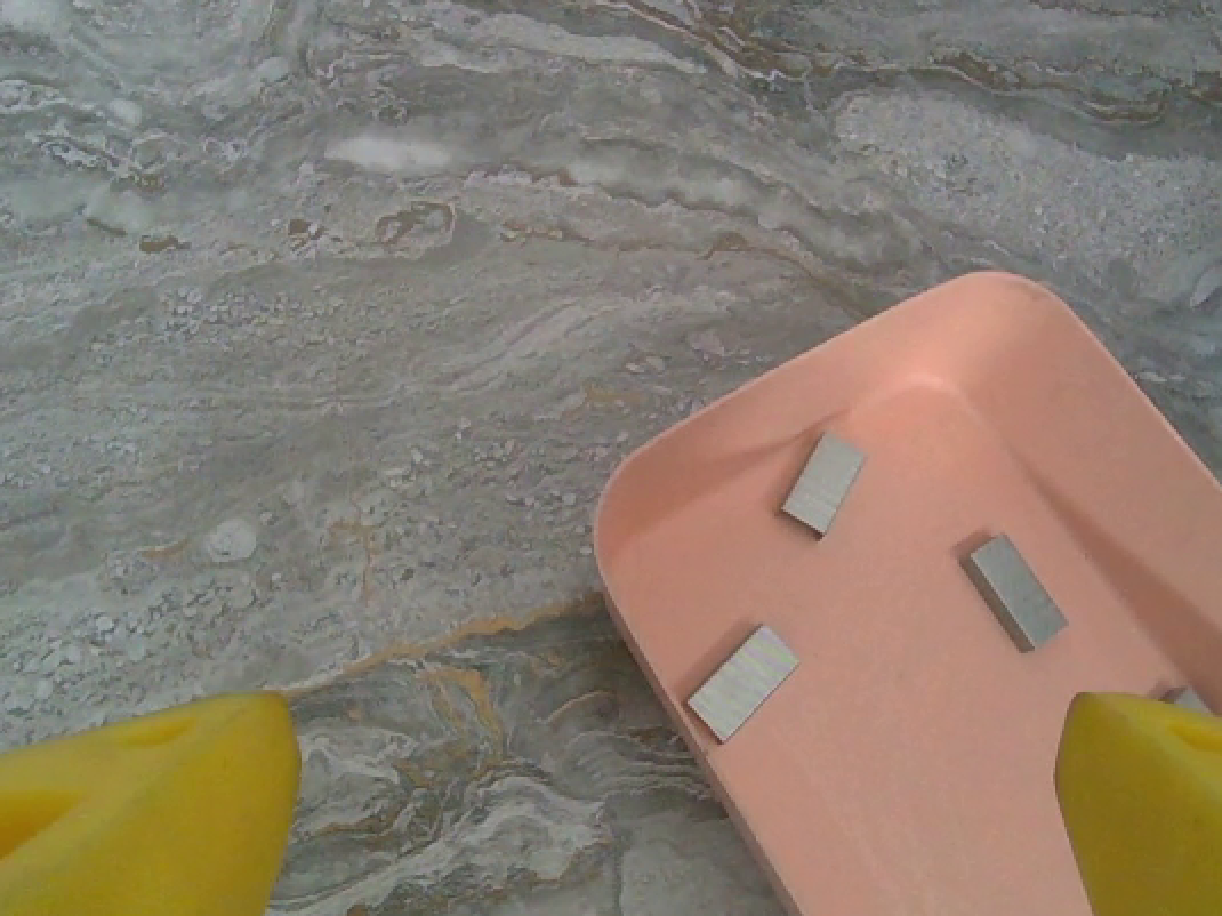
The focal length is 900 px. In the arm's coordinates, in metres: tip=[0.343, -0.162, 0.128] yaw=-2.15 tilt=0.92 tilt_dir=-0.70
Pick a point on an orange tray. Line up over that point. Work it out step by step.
Orange tray: at (1111, 547)
Where the gripper would land: (595, 803)
Error right in the image ≈ 0.131 m
Error up in the image ≈ 0.061 m
Image right, in the arm's axes = (cos(yaw), sin(yaw)) = (cos(-2.15), sin(-2.15)) = (-0.547, -0.837)
Image up, in the arm's axes = (-sin(yaw), cos(yaw)) = (0.837, -0.547)
Move = error right · image right + error up · image up = 0.131 · (-0.547, -0.837) + 0.061 · (0.837, -0.547) = (-0.021, -0.143) m
New position = tip + move = (0.343, -0.162) + (-0.021, -0.143) = (0.322, -0.305) m
Length of the move = √((-0.021)² + (-0.143)²) = 0.145 m
Lined up before the move (within 0.02 m)? 0.145 ≥ 0.02, so no
